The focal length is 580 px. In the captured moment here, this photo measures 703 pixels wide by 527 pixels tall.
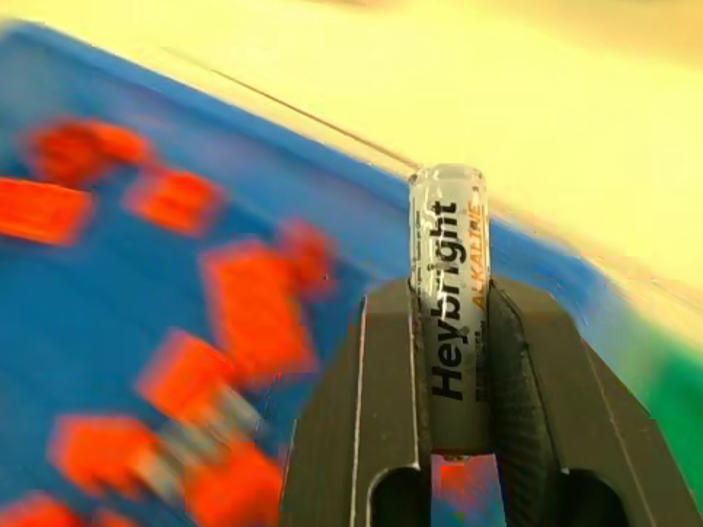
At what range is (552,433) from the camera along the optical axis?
60 mm

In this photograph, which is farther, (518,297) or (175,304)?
(175,304)

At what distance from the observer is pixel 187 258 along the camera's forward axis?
0.869 feet

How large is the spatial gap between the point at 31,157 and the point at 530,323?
12.53 inches

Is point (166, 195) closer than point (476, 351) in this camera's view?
No

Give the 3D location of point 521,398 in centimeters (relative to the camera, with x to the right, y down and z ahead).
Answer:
(2.0, 1.6, 6.7)

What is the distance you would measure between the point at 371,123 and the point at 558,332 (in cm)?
25.8

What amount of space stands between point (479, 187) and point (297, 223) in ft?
0.566

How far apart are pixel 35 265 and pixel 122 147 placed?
0.075 m

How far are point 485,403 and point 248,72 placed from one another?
31.4 centimetres

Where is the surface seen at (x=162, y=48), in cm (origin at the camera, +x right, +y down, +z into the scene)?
(-12.5, -14.2, 37.7)

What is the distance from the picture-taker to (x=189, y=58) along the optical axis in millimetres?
366

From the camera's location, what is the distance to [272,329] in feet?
0.782

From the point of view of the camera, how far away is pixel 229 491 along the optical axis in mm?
206

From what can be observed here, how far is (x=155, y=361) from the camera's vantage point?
9.41 inches

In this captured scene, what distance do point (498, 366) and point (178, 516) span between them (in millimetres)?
168

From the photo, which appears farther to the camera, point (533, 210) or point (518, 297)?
point (533, 210)

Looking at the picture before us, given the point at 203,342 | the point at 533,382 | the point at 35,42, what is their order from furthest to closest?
the point at 35,42, the point at 203,342, the point at 533,382

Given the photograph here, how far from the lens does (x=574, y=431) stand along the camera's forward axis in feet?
0.196

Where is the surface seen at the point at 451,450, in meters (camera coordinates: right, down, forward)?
(0.014, 0.026, 0.080)

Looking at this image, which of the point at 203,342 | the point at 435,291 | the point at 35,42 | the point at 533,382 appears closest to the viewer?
the point at 533,382

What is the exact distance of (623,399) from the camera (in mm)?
64

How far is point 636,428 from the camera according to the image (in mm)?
61
